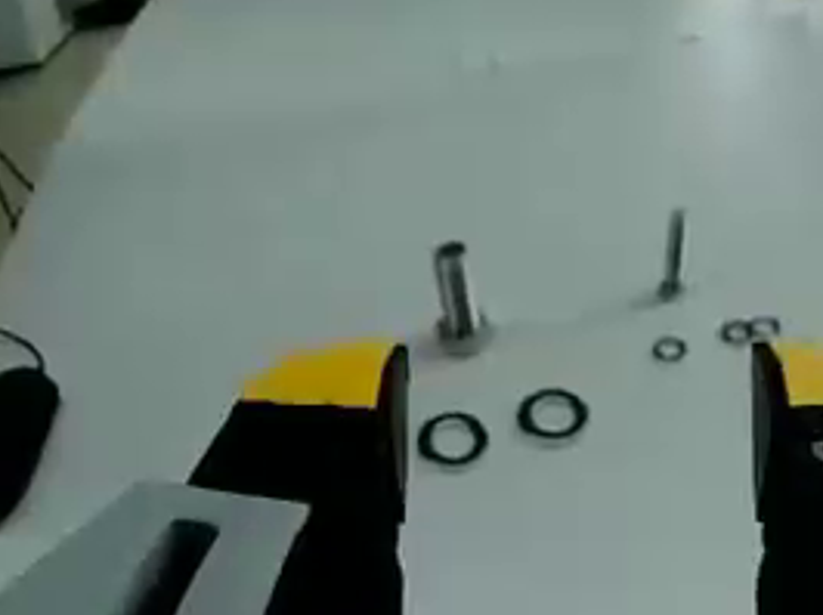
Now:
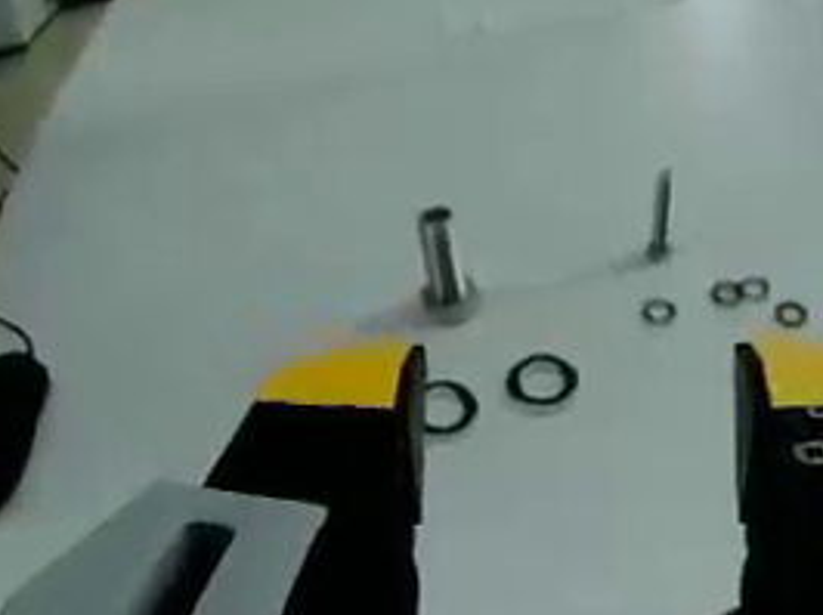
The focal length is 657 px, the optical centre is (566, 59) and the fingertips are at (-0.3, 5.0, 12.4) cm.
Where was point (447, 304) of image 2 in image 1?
[460, 337]
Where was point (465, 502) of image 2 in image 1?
[474, 531]
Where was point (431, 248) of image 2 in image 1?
[446, 282]
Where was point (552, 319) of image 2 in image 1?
[564, 355]
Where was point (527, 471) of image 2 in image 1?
[537, 504]
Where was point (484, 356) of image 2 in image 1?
[495, 389]
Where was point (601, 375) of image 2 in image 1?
[612, 410]
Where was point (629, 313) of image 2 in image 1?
[640, 350]
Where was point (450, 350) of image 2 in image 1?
[461, 383]
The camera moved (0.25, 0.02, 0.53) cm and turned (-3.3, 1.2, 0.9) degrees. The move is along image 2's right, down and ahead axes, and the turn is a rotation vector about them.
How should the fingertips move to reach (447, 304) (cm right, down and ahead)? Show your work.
In image 1: (460, 337)
Lens distortion: too large to triangulate
Estimated depth ~ 34.5 cm
Right of the camera ~ -6.7 cm
Down from the camera ~ 13.7 cm
Offset = (right, down, depth) - fingertips = (-6.7, 13.7, 34.5) - (-0.3, 5.0, 12.4) = (-6.4, 8.7, 22.1) cm
If I closed now, would that point be between the fingertips? no
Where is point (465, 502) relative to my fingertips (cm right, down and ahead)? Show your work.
In image 1: (474, 531)
Lens distortion: too large to triangulate
Estimated depth ~ 24.0 cm
Right of the camera ~ -4.5 cm
Down from the camera ~ 19.6 cm
Offset = (right, down, depth) - fingertips = (-4.5, 19.6, 24.0) - (-0.3, 5.0, 12.4) = (-4.2, 14.6, 11.6) cm
If I closed now, would that point be between the fingertips? no
